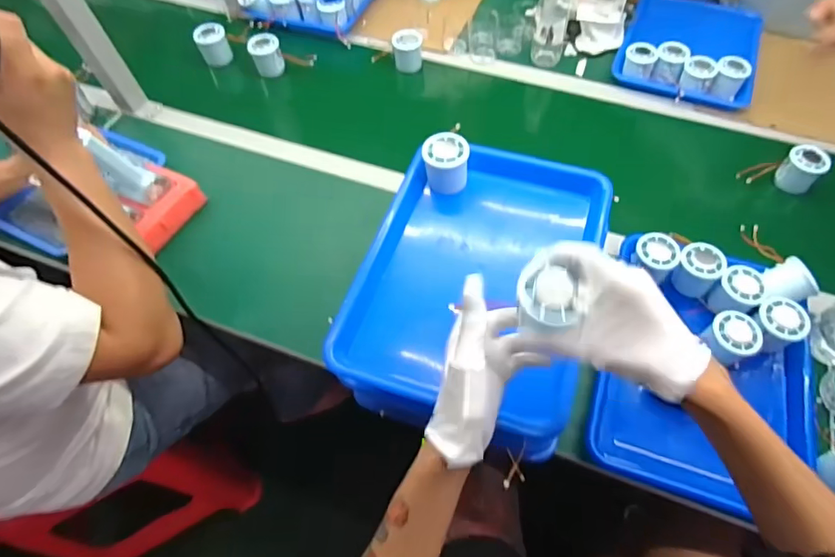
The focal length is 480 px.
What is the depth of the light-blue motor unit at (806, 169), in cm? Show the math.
Endpoints: (819, 146), (785, 192)
Physical size ≈ 9.2 cm
Size in the image = √((819 - 785)² + (192 - 146)²) = 57 px
Distance = focal length · physical size / size in the image = 480 · 9.2 / 57 = 77.5 cm
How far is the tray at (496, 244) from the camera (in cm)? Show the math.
Endpoints: (475, 144), (419, 424)
Physical size ≈ 34.1 cm
Size in the image = √((475 - 419)² + (424 - 144)²) = 286 px
Distance = focal length · physical size / size in the image = 480 · 34.1 / 286 = 57.2 cm
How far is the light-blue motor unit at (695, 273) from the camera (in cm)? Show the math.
Endpoints: (710, 244), (686, 296)
Physical size ≈ 8.0 cm
Size in the image = √((710 - 686)² + (296 - 244)²) = 57 px
Distance = focal length · physical size / size in the image = 480 · 8.0 / 57 = 67.4 cm
